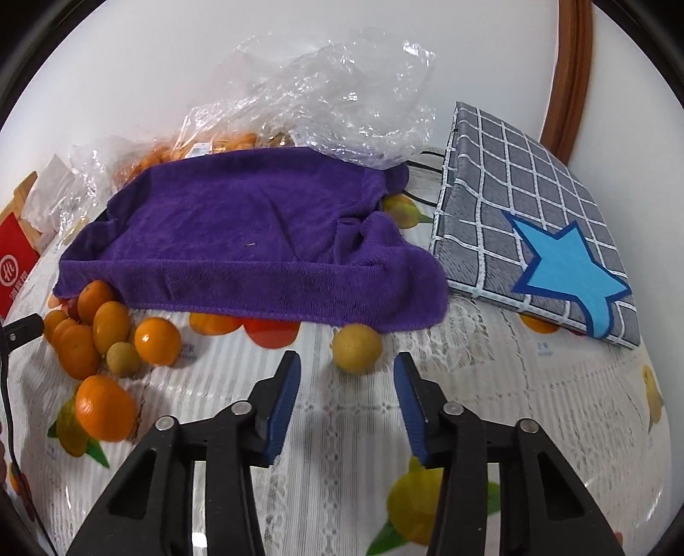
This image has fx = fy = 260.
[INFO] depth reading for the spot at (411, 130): 254 mm
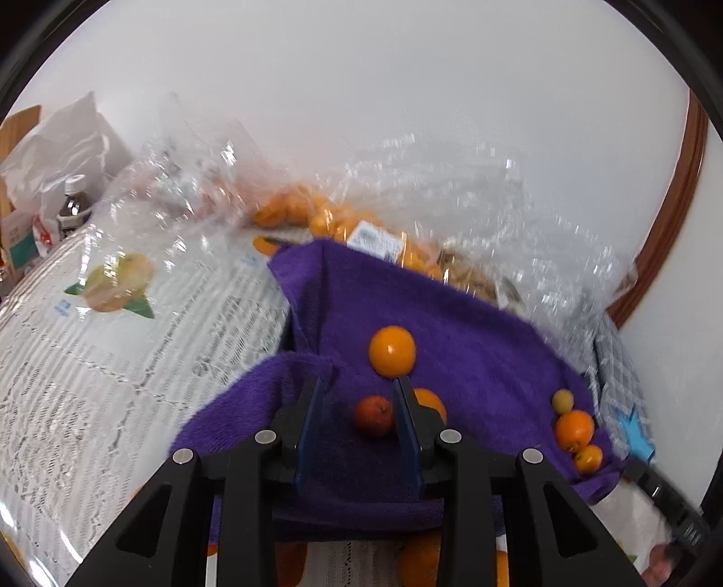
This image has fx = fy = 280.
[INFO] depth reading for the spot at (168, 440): 104 mm
